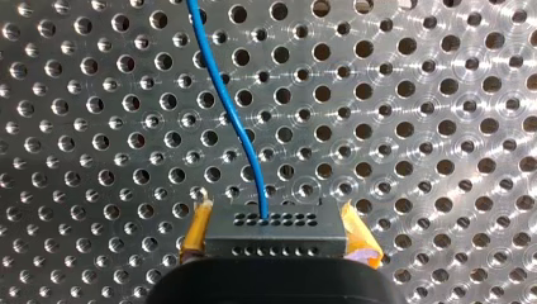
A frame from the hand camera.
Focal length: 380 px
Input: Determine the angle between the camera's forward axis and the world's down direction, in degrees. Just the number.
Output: 13
